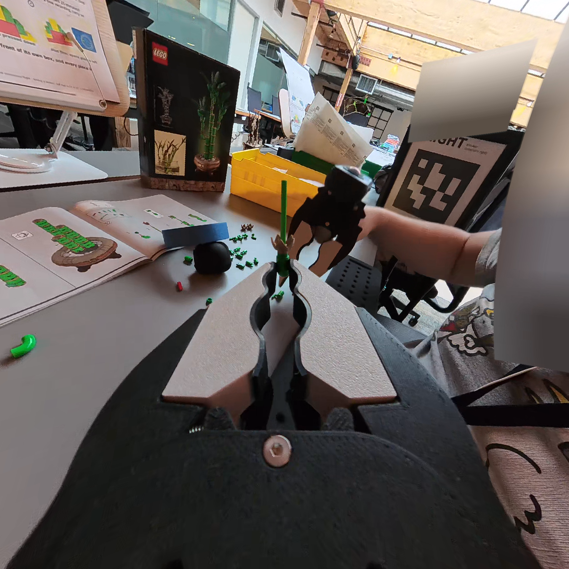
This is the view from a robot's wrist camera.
### Can you tell how far the point at (382, 17) is from the camera? I need it in centimeters. Just the number.
459

### What's the z-distance of the grey table @ (92, 354) from the camera? I need it in centimeters. Just the number.
22

### Who's closer to the camera, the open instruction booklet @ (76, 246) or the yellow bin @ (265, 181)?
open instruction booklet

### Estimate depth: the upright green stem @ (283, 212). I need it in centimeters. Just the number.
13

### How far off is the point at (27, 444) from whoever took this picture? I need it in centimeters. Just the number.
16

### What's the depth to the point at (121, 141)? I need it in centimeters. Just the number.
275

### I'd like the distance from the camera to the point at (378, 390). I need it in centimeters. Just the number.
7

